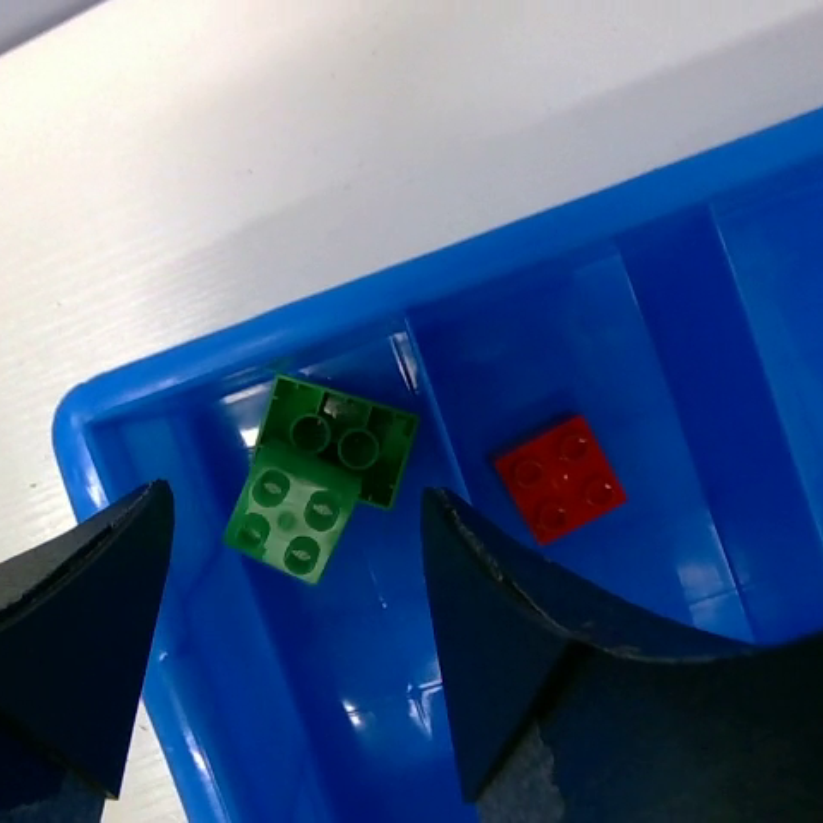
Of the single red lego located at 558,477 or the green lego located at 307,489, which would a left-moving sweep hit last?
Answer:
the green lego
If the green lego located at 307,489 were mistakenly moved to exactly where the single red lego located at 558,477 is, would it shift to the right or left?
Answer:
right
